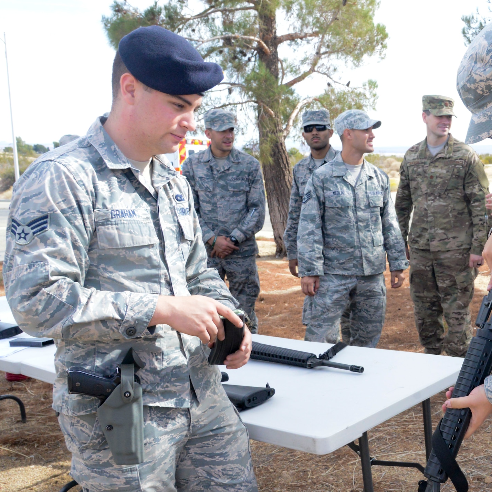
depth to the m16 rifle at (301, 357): 226.8 centimeters
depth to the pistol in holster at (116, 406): 159.2 centimeters
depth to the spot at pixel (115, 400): 158.9 centimeters
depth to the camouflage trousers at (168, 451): 169.1 centimeters
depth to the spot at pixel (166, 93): 168.2 centimeters
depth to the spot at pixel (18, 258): 154.7 centimeters
